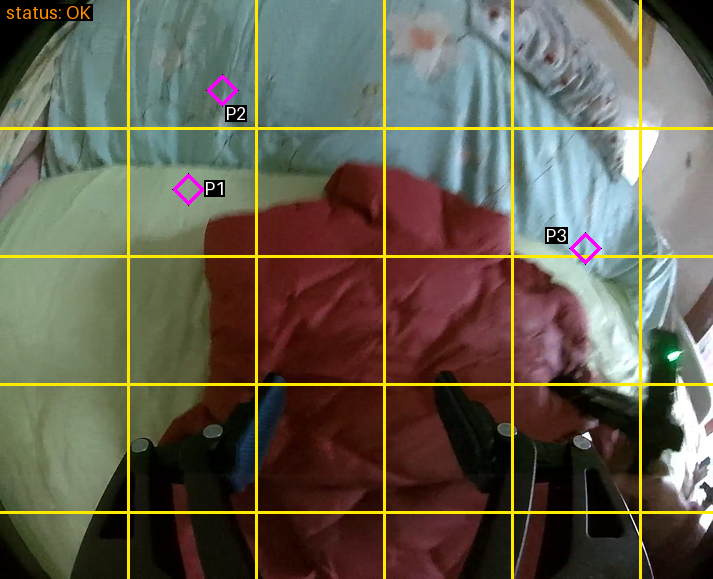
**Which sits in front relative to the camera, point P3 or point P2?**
Looks like point P2.

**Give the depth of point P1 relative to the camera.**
It's 26.8 cm away.

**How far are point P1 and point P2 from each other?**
Straight line: 13.2 cm.

